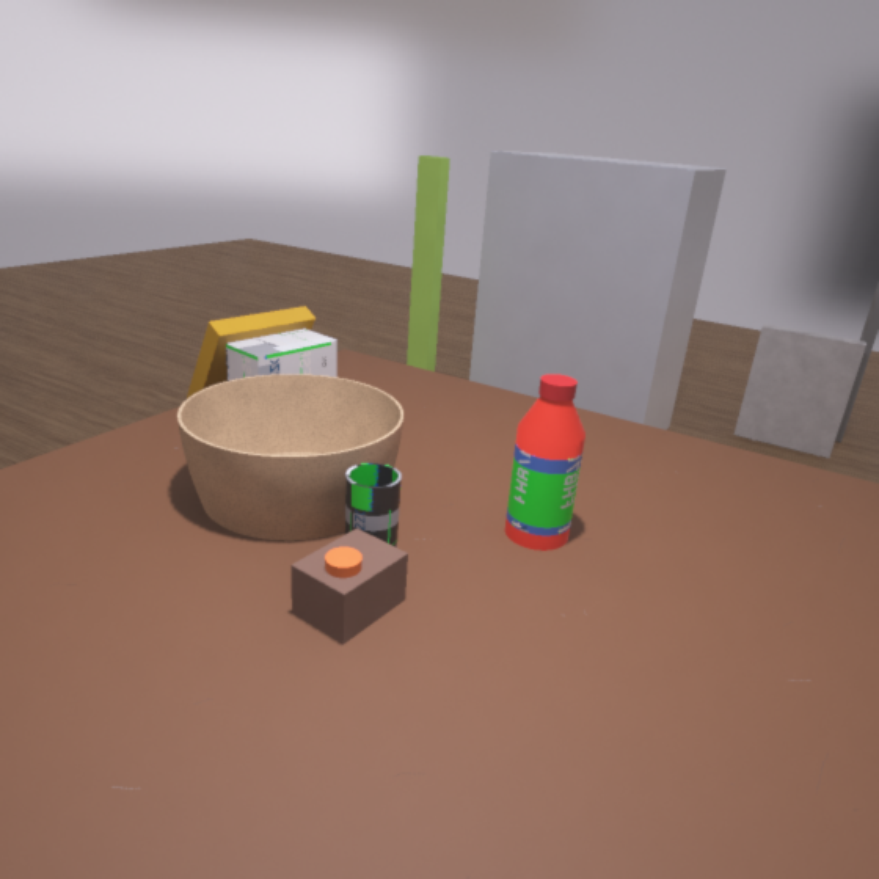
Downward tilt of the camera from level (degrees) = 24
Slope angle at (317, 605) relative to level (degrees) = 90
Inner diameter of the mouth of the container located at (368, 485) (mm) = 39
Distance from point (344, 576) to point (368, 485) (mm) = 114
